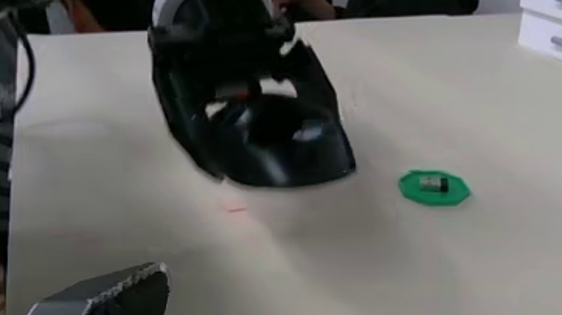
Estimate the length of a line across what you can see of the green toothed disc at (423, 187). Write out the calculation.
Real span ≈ 5.0 cm
Edges: (399, 187), (469, 187)
Span in pixels = 469 - 399 = 70 px
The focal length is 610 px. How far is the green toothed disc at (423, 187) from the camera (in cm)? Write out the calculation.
Depth = focal length * real span / span in pixels = 610 * 5.0 / 70 = 43.6 cm
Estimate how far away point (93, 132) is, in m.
0.493
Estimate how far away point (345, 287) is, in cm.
32.6
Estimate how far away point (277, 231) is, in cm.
37.1
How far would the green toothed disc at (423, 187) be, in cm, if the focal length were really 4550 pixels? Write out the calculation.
Depth = focal length * real span / span in pixels = 4550 * 5.0 / 70 = 325.0 cm
